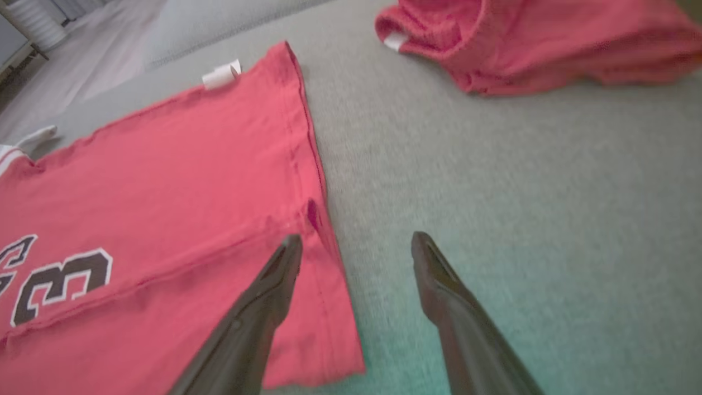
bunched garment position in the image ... x=524, y=41
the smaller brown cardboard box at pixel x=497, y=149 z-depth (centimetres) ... Not in this picture
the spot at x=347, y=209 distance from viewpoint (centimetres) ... 15.4
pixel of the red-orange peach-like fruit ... Not in view
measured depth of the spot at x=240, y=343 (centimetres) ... 6.1
